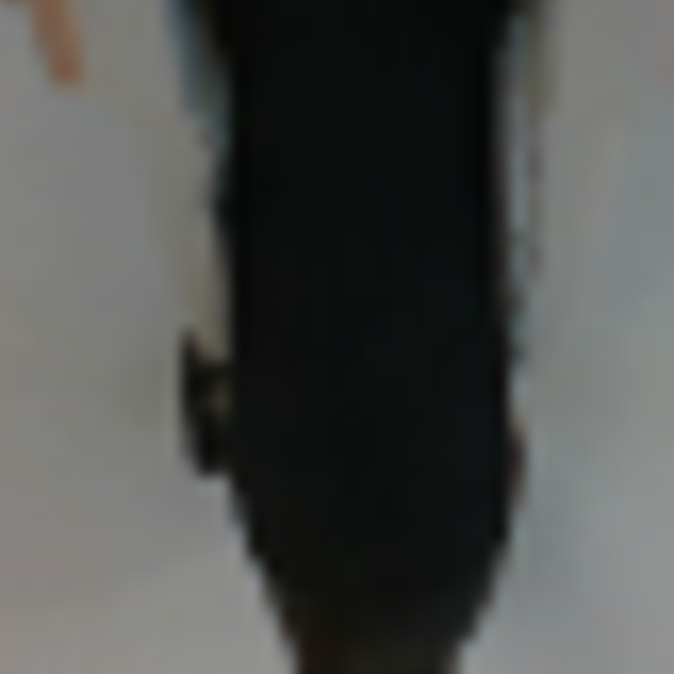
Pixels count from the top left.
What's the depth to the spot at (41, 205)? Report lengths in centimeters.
25.2
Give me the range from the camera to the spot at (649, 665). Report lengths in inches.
12.0
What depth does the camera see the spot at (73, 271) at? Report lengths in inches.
10.2
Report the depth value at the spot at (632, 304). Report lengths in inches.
10.2
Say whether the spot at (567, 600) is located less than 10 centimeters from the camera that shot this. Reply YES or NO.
NO
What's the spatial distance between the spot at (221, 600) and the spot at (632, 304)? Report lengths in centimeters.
9.0
